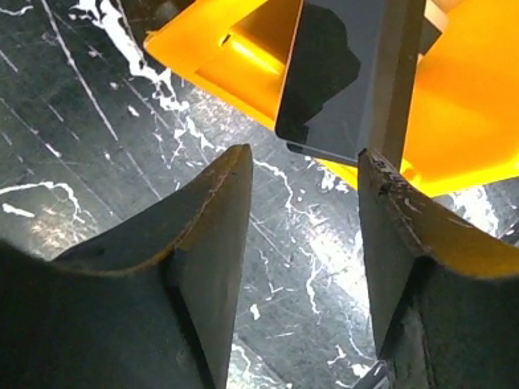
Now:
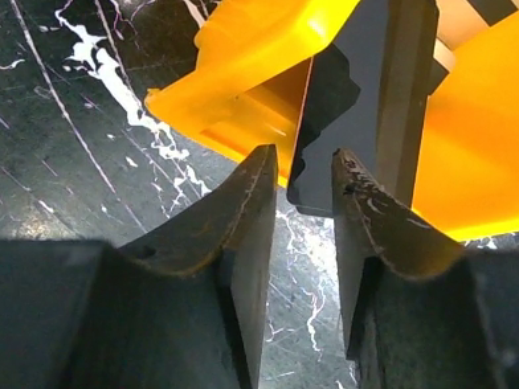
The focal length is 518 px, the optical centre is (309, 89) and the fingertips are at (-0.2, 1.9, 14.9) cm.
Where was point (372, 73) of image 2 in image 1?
[370, 44]
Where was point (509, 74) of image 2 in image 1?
[499, 31]
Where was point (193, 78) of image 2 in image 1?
[185, 15]
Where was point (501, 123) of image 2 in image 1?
[490, 78]
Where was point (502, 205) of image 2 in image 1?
[491, 153]
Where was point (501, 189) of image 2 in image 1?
[490, 139]
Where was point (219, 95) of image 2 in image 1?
[209, 31]
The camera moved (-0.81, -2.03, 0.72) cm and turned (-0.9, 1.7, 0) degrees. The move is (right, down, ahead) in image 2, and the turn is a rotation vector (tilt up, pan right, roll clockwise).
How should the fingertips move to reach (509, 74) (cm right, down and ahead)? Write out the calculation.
Match in image 1: (499, 31)
Lens distortion: small
Without the rotation = (499, 31) rotated by (0.9, -1.7, 0) degrees = (482, 23)
Disparity in y = 23 − 74 = -51 px
Pixels from centre = 23 − 89 = -66 px
Depth = (focal length × move down − pixels from centre × move ahead) / disparity = (518 × (-2.03) − (-66) × 0.72) / (-51) = (-1051.54 − (-47.52)) / (-51) = -1004.02 / (-51) = 19.7 cm
Right of the camera = (x − centre x) × depth / focal length = (509 − 309) × 19.7 / 518 = 7.6 cm
Down from the camera = (y − centre y) × depth / focal length = (74 − 89) × 19.7 / 518 = -0.6 cm
From the fingertips = (right, down, depth) − fingertips = (7.6, -0.6, 19.7) − (-0.2, 1.9, 14.9) = (7.8, -2.5, 4.8) cm
Would closing now pinch that exact spot? no
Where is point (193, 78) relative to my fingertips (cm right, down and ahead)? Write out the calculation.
Match in image 1: (185, 15)
Lens distortion: small
Without the rotation = (185, 15) rotated by (0.9, -1.7, 0) degrees = (168, 6)
Disparity in y = 6 − 78 = -72 px
Pixels from centre = 6 − 89 = -83 px
Depth = (focal length × move down − pixels from centre × move ahead) / disparity = (518 × (-2.03) − (-83) × 0.72) / (-72) = (-1051.54 − (-59.76)) / (-72) = -991.78 / (-72) = 13.8 cm
Right of the camera = (x − centre x) × depth / focal length = (193 − 309) × 13.8 / 518 = -3.1 cm
Down from the camera = (y − centre y) × depth / focal length = (78 − 89) × 13.8 / 518 = -0.3 cm
From the fingertips = (right, down, depth) − fingertips = (-3.1, -0.3, 13.8) − (-0.2, 1.9, 14.9) = (-2.9, -2.2, -1.1) cm
Would closing now pinch that exact spot? no
